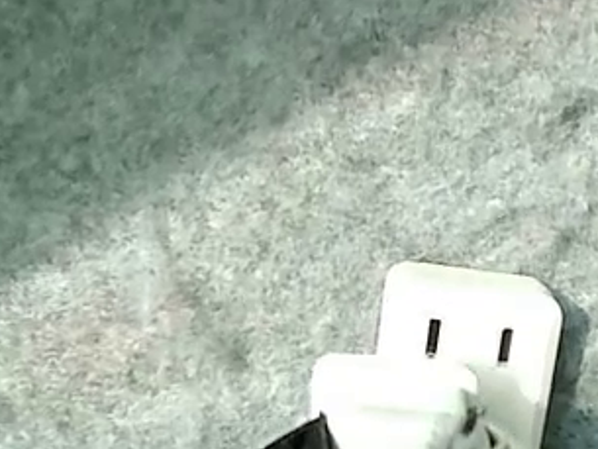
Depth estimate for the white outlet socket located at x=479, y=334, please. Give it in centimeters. 15.7
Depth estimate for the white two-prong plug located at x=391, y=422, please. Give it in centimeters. 12.9
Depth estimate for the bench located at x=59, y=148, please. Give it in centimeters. 16.5
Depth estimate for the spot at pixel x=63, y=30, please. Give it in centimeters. 16.3
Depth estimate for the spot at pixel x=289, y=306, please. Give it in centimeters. 16.4
